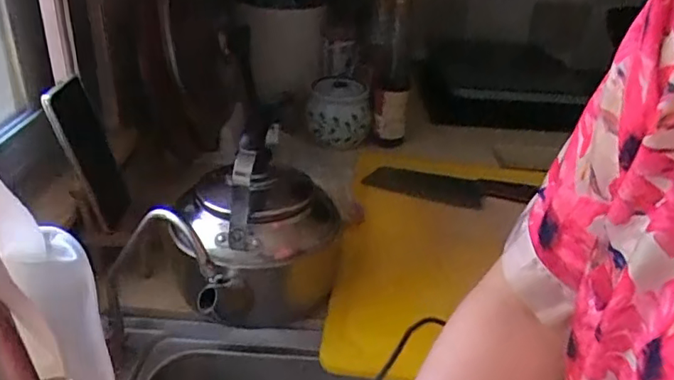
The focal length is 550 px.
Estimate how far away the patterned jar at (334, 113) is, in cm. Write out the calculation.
Opposite edges: (338, 77), (338, 150)
Physical size ≈ 13.0 cm
Apparent size = 150 - 77 = 73 px
Distance = focal length · physical size / apparent size = 550 · 13.0 / 73 = 97.9 cm
